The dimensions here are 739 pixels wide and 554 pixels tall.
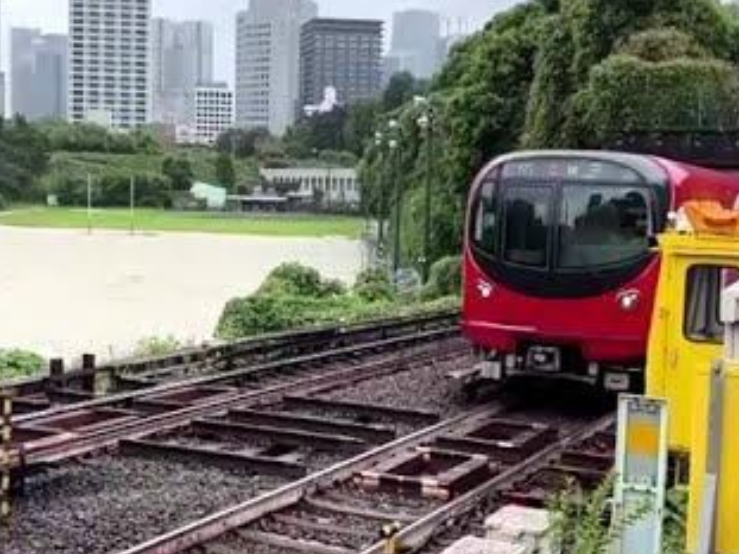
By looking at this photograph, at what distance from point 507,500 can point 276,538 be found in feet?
6.78

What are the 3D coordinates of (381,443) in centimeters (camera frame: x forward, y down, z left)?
(1314, 162, -11)

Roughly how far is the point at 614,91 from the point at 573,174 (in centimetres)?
2037

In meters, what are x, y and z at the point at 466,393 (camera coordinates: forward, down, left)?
(16.44, 1.41, -1.17)

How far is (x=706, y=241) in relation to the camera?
1024 centimetres

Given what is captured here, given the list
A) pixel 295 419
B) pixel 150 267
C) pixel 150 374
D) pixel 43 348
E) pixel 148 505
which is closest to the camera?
pixel 148 505

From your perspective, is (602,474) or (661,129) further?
(661,129)

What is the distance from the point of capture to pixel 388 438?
43.9 feet

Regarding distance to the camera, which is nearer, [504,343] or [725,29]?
[504,343]

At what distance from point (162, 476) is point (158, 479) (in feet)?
0.32

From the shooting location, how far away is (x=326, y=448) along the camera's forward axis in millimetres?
13044

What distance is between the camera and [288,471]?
11753 millimetres

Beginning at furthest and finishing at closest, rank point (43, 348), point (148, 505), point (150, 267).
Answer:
point (150, 267) > point (43, 348) > point (148, 505)

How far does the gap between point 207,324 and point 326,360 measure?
57.6ft

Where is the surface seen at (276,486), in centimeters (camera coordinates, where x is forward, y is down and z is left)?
(1130, 175, 78)

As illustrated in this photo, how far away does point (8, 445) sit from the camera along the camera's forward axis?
10289 millimetres

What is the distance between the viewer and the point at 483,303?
51.6 ft

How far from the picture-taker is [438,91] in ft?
235

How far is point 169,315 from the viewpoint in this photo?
39332 mm

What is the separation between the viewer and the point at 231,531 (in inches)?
379

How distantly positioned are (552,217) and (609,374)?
1.86m

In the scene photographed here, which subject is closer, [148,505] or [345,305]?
[148,505]

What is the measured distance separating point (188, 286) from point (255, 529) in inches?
1632
